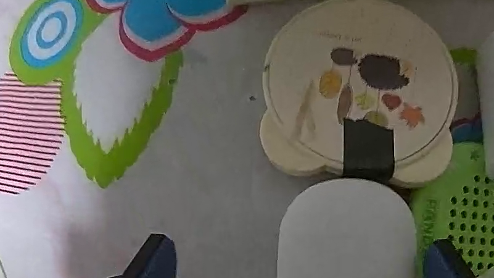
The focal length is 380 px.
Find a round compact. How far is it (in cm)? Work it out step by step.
Location: (347, 240)
Edges: (277, 260), (414, 260)
Size in pixels = 414 - 277 = 137 px
Actual size ≈ 4.4 cm
Distance = focal length * actual size / size in pixels = 380 * 4.4 / 137 = 12.2 cm
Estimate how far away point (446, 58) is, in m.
0.138
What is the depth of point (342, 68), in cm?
13.7
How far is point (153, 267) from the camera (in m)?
0.090
